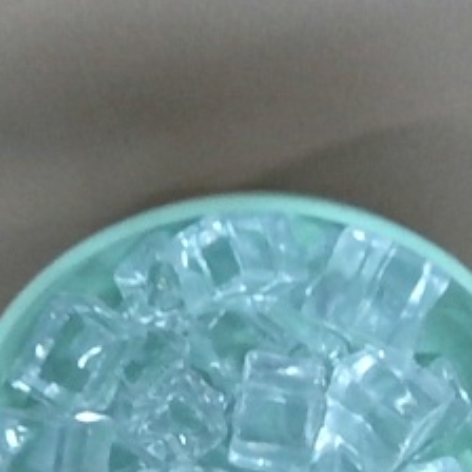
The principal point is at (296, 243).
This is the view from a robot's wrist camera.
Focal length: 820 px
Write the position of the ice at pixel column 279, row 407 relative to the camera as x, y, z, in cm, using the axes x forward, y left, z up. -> [19.6, 0.4, -3.9]
